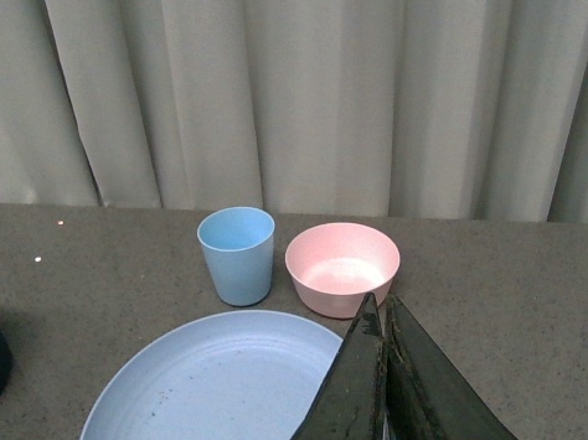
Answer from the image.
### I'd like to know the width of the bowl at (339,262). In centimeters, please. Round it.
11 cm.

